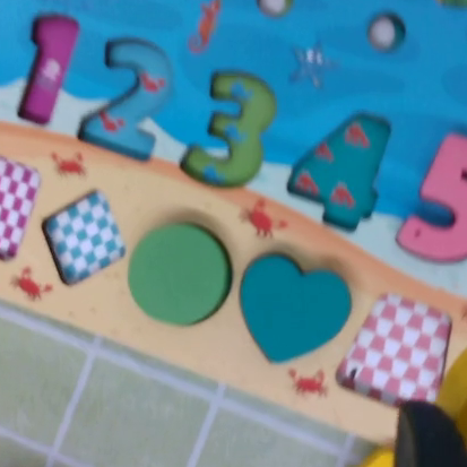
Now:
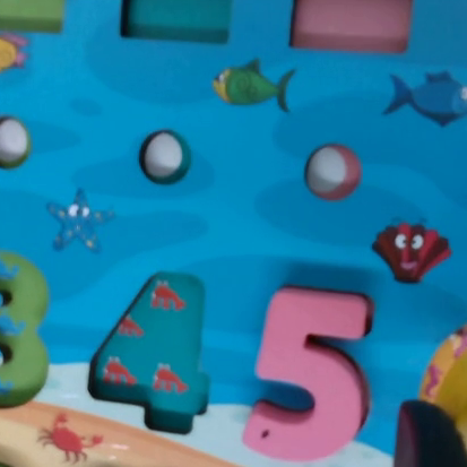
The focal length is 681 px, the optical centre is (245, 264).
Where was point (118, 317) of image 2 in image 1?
[321, 138]
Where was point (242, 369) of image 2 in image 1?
[404, 192]
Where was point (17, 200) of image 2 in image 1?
[271, 40]
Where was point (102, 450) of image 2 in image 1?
[285, 232]
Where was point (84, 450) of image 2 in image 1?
[272, 230]
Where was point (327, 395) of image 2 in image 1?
[465, 216]
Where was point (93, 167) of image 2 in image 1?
[333, 29]
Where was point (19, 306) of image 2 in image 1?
[246, 121]
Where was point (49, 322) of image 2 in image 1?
[269, 133]
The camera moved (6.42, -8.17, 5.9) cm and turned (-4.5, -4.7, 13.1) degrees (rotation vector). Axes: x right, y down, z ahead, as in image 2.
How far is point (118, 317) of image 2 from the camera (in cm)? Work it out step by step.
In image 1: (321, 138)
Lens distortion: small
With the camera's turn undone = (321, 138) rotated by (4.5, 4.7, -13.1) degrees = (342, 60)
Shift in y = 60 - 317 = -257 px
Pixels from centre = 60 - 264 = -204 px
Depth = (focal length · move down - pixels from centre · move ahead) / shift = (681 · (-8.17) - (-204) · 5.9) / (-257) = (-5563.77 - (-1203.6)) / (-257) = -4360.17 / (-257) = 17.0 cm
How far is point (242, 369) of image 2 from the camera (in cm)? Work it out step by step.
In image 1: (404, 192)
Lens distortion: small
With the camera's turn undone = (404, 192) rotated by (4.5, 4.7, -13.1) degrees = (439, 93)
Shift in y = 93 - 369 = -276 px
Pixels from centre = 93 - 264 = -171 px
Depth = (focal length · move down - pixels from centre · move ahead) / shift = (681 · (-8.17) - (-171) · 5.9) / (-276) = (-5563.77 - (-1008.9)) / (-276) = -4554.87 / (-276) = 16.5 cm
